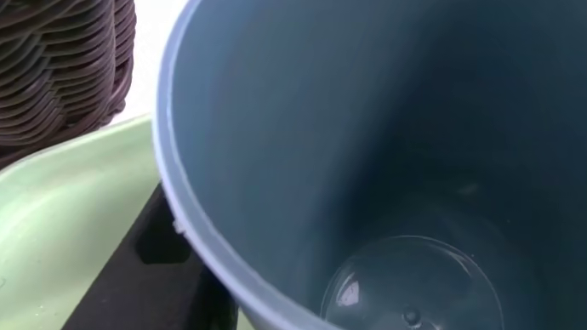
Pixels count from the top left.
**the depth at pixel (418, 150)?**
145 millimeters

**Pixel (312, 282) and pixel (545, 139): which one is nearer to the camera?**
pixel (545, 139)

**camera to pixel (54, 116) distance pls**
167 millimeters

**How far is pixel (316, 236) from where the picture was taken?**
155 millimeters

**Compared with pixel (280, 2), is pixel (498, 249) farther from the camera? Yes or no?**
yes

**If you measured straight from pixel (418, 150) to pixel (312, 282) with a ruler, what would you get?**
49 millimeters

